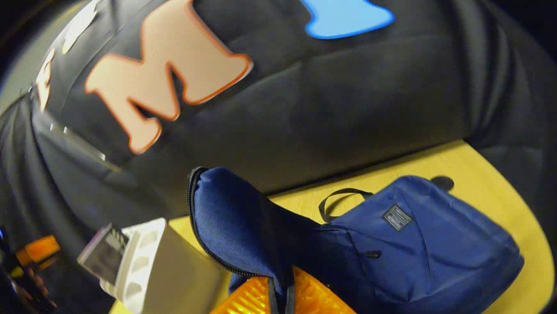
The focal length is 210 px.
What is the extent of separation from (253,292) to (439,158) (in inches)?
17.74

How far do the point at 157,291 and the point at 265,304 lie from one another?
27.1cm

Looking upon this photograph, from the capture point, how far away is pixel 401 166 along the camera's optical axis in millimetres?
395

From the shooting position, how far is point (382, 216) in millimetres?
243

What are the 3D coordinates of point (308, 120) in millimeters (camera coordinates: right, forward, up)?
(53, 358, 75)

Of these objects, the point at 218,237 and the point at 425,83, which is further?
the point at 425,83

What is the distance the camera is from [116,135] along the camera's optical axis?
1.282 ft

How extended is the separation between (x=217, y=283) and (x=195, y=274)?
0.202 ft

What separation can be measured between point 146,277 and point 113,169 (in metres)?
0.434

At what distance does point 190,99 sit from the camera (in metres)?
0.337

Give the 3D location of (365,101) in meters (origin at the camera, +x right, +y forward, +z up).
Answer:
(0.146, 0.320, 0.113)

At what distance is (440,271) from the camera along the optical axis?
141 mm

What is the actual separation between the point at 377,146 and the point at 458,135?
0.705 feet

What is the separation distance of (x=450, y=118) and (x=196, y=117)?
507 millimetres

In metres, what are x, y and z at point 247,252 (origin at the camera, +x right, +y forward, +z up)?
(-0.019, 0.109, -0.063)

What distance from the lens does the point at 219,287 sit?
0.318 m

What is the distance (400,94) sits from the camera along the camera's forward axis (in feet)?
0.982

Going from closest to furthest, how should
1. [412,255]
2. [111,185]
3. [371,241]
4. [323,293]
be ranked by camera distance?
[323,293] < [412,255] < [371,241] < [111,185]

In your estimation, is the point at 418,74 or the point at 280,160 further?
the point at 280,160

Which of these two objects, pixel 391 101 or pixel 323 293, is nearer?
pixel 323 293

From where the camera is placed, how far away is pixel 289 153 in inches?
16.19

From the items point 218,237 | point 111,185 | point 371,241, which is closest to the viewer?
point 218,237

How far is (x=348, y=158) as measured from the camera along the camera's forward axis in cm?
41.6
